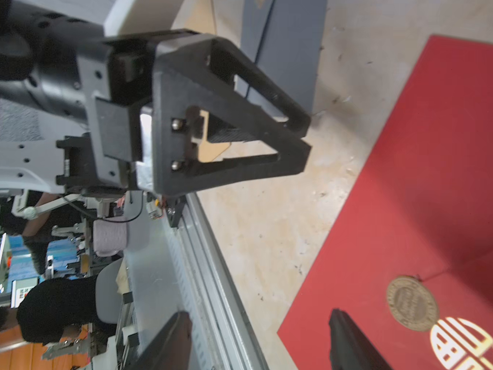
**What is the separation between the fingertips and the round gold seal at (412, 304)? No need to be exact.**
8 cm

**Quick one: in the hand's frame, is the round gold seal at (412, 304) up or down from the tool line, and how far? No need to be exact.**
down: 2 cm

